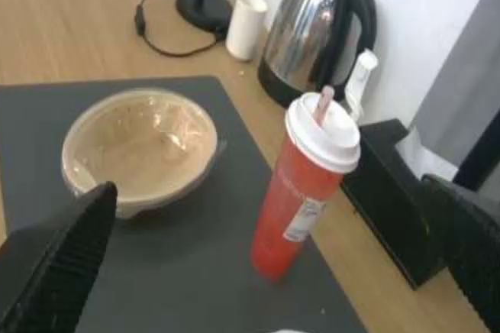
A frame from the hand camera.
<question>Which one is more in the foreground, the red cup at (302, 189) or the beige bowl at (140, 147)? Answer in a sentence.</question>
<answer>Weighing the red cup at (302, 189) against the beige bowl at (140, 147) for camera distance, the nearer is the red cup.</answer>
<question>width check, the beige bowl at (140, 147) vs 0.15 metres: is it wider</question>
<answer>yes</answer>
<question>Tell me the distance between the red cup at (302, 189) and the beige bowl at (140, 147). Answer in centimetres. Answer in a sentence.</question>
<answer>Taking depth into account, the red cup at (302, 189) and the beige bowl at (140, 147) are 24.5 centimetres apart.</answer>
